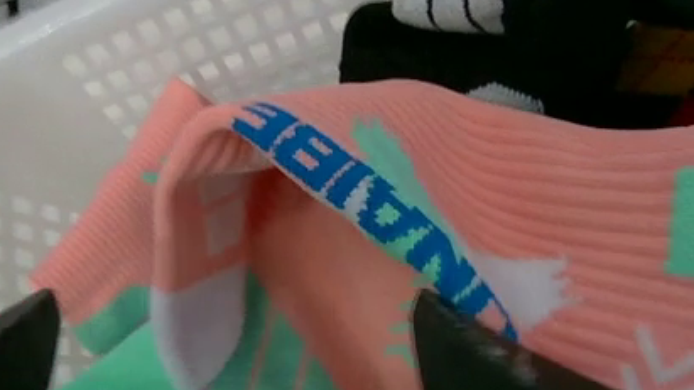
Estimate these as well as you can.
Should the camera swing right or left to bring the white basket @ (238, 7) toward the centre of the view?
(1) left (2) right
Answer: 1
If an object sitting exactly at the photo's centre swapped places with the white basket @ (238, 7), which way would that object move, right or left?
(1) right (2) left
Answer: 2
